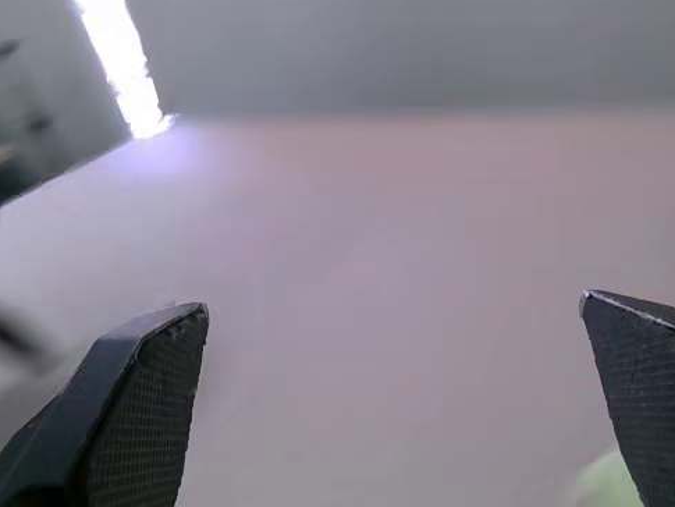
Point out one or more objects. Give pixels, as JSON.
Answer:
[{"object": "towel", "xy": [617, 506]}]

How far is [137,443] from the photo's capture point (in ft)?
0.226

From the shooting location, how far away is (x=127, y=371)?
0.225 ft

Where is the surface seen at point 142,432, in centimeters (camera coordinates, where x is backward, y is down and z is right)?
(-7.0, 2.3, -2.5)

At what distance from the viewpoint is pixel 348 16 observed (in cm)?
84.9

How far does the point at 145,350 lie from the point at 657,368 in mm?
72

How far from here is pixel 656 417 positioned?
7.7 centimetres

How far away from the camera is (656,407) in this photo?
0.077 metres

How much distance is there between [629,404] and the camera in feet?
0.280

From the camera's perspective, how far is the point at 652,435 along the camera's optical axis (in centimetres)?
7.9

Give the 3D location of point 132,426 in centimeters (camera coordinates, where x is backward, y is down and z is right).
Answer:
(-6.8, 2.2, -2.6)

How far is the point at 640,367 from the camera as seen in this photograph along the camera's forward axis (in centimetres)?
8.1
